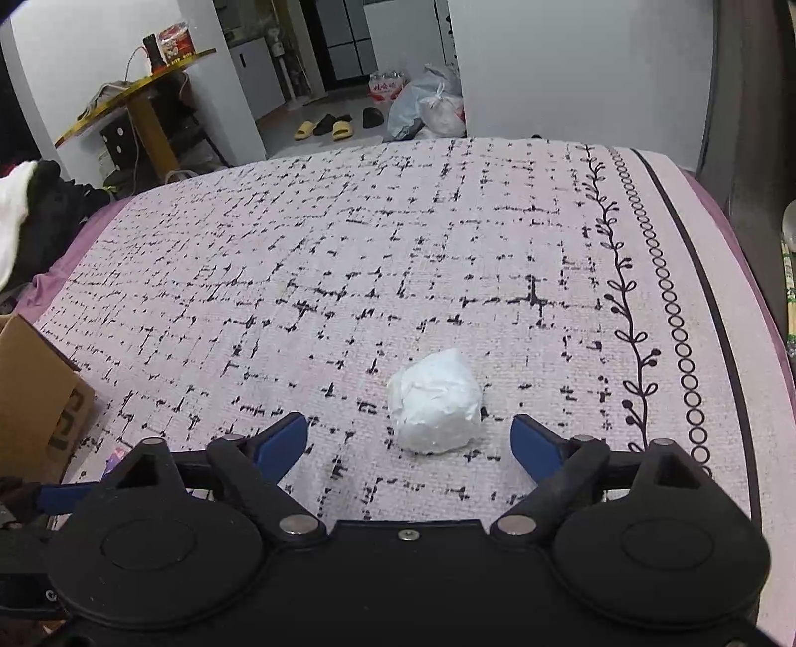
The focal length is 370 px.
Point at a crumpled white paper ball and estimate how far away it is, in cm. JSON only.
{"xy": [433, 402], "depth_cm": 15.9}
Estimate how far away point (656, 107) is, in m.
0.90
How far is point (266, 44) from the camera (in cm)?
215.4
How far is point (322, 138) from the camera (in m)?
1.83
